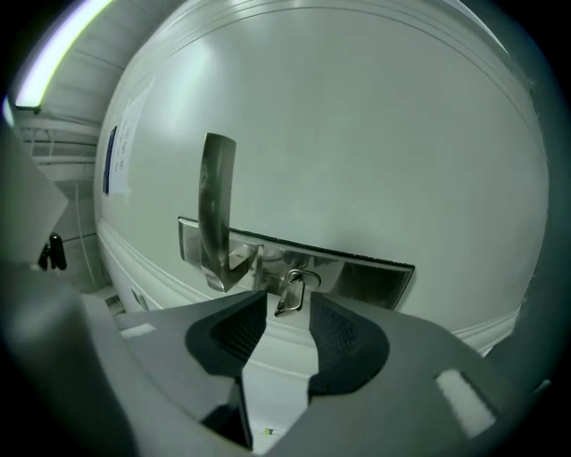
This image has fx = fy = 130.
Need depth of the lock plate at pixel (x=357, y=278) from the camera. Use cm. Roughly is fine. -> 13 cm.
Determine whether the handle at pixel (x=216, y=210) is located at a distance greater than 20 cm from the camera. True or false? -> False.
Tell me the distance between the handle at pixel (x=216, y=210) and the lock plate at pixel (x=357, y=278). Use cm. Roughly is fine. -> 15 cm.
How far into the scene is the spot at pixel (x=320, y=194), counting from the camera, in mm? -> 128 mm.
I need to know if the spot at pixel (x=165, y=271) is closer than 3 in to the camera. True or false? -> False.
